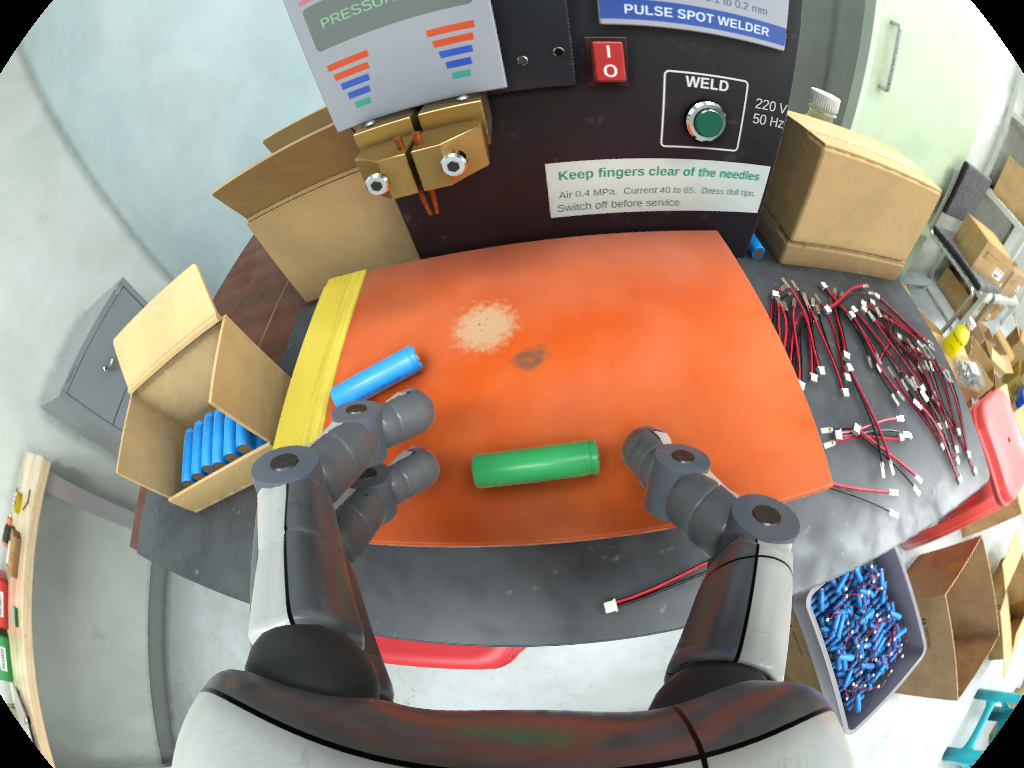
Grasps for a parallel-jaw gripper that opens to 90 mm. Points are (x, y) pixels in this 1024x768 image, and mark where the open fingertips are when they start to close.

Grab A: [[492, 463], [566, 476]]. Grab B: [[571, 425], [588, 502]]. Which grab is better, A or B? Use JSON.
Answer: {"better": "B", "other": "too_narrow"}

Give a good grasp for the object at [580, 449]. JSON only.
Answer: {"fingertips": [[533, 429], [541, 511]]}

